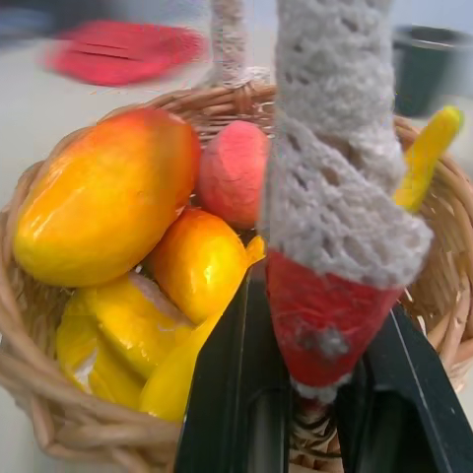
<question>how long the mango in real life
A) 94 millimeters
B) 275 millimeters
C) 160 millimeters
D) 55 millimeters</question>
<answer>A)</answer>
<question>Is the mango more than 80 millimeters wide, edge to edge?
A) No
B) Yes</question>
<answer>A)</answer>
<question>I want to know how far the mango is from the camera.
A) 257 millimeters
B) 149 millimeters
C) 87 millimeters
D) 51 millimeters</question>
<answer>B)</answer>
